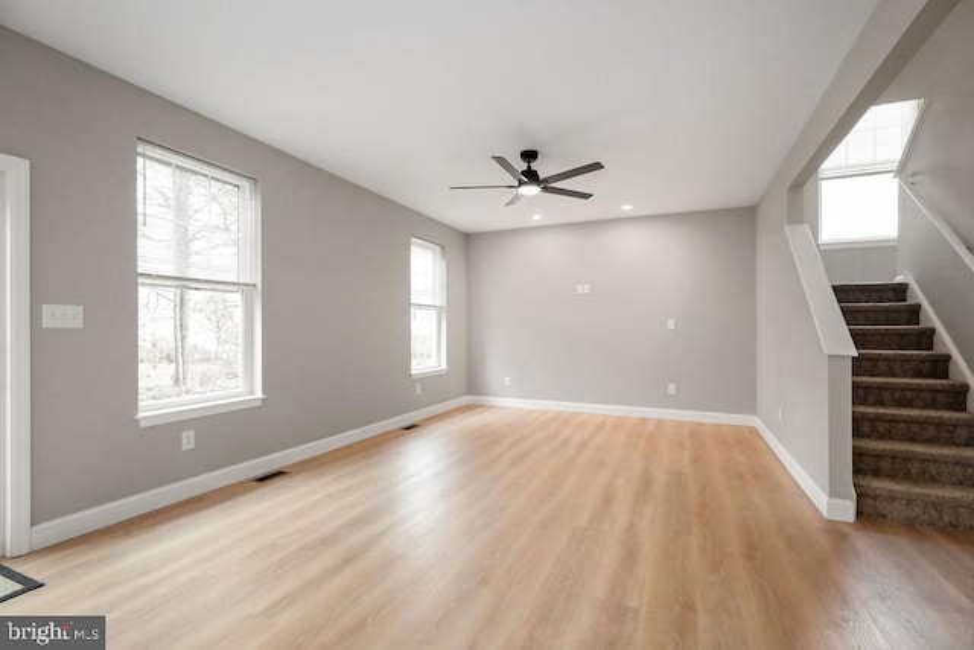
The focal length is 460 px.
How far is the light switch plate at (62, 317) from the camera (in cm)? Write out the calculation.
Edges: (41, 316), (84, 316)
Physical size ~ 23.7 cm
Size in pixels = 84 - 41 = 43 px
Distance = focal length * physical size / size in pixels = 460 * 23.7 / 43 = 253.5 cm
